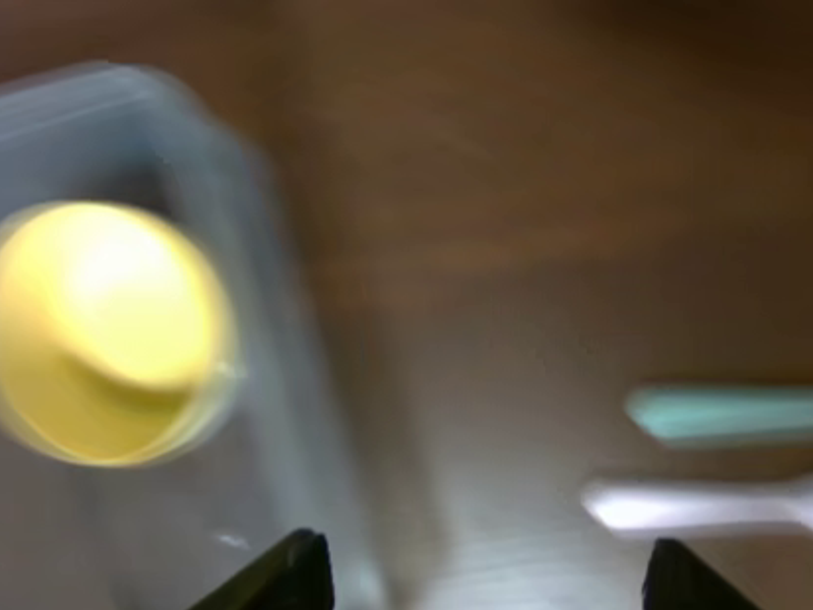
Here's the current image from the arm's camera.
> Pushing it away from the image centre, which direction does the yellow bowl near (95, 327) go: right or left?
Left.
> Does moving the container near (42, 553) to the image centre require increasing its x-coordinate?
Yes.
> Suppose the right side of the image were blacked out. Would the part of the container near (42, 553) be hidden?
No.
